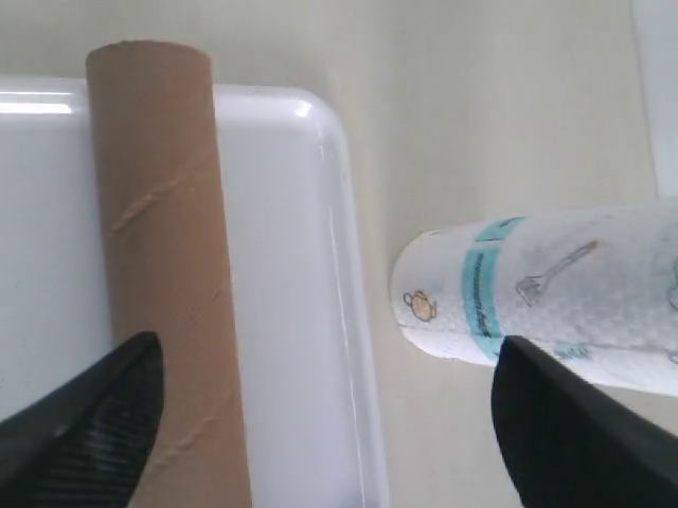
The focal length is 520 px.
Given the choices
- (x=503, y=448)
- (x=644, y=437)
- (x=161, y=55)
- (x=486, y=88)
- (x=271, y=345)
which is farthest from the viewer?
(x=486, y=88)

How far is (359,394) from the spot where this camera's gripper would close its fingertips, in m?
0.18

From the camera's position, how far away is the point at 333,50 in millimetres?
303

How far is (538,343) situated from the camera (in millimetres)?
228

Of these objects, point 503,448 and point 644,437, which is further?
point 503,448

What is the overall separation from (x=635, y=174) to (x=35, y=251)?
0.43 m

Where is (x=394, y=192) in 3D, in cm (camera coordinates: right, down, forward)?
(3.5, -2.5, 31.6)

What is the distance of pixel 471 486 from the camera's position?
1.083 feet

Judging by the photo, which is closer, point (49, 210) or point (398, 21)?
point (49, 210)

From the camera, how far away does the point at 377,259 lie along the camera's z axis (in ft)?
1.01

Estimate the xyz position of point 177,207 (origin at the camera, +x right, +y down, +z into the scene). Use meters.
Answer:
(-0.062, -0.010, 0.202)

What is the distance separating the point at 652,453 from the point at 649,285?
0.13 metres

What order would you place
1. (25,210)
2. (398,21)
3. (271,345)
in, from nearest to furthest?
(25,210), (271,345), (398,21)

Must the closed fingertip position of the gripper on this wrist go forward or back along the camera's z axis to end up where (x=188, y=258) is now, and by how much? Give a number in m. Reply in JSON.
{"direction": "forward", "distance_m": 0.084}

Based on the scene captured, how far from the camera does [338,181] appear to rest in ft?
0.96

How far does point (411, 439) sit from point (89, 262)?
20.4cm

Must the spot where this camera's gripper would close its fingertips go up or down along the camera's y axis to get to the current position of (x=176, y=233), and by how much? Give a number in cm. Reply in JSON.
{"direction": "up", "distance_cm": 3.2}

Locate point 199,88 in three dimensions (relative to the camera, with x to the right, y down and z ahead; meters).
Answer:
(-0.055, -0.058, 0.211)

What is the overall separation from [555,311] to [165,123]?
6.80 inches

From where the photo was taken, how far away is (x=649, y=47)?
17.34 inches

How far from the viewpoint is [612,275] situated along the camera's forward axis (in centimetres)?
19.5

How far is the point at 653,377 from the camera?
193mm

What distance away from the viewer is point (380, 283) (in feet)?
1.01

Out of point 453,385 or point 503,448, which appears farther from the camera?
point 453,385

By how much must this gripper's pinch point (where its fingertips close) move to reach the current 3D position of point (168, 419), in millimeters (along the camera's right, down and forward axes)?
(-63, 39, 78)

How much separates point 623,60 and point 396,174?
254 mm

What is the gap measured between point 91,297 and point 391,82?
206 mm
